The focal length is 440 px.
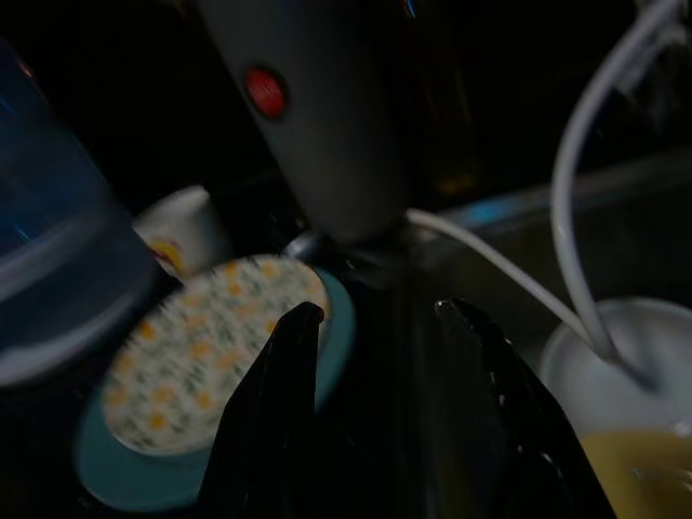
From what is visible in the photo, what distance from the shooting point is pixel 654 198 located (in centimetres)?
36.7

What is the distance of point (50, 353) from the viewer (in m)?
0.428

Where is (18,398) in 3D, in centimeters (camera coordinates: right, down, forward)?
(-31.6, 13.5, 41.3)

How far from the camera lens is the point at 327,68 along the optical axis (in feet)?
1.047

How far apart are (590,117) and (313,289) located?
0.712 ft

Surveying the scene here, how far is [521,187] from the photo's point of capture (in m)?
0.401

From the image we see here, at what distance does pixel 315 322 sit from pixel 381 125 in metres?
0.296

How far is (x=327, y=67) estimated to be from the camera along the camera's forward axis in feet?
1.046

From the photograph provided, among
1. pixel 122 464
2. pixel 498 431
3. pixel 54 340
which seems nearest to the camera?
pixel 498 431

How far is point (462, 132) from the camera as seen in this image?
390mm

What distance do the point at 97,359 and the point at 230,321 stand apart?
168 millimetres

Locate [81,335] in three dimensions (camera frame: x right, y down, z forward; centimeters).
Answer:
(-26.7, 7.8, 43.3)

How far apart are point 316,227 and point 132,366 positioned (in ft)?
0.635

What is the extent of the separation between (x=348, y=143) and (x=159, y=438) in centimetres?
25.3

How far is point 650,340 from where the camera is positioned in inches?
14.58

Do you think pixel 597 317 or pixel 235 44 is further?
pixel 235 44

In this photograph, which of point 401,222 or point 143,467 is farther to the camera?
point 401,222

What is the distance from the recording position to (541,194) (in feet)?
1.284

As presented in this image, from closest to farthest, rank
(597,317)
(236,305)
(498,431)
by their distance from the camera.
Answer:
(498,431) → (597,317) → (236,305)

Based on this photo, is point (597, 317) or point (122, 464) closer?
point (597, 317)

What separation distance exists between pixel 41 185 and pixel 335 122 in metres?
0.292

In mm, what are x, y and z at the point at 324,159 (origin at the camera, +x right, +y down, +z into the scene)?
(-20, -80, 357)

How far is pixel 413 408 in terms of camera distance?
0.876 ft
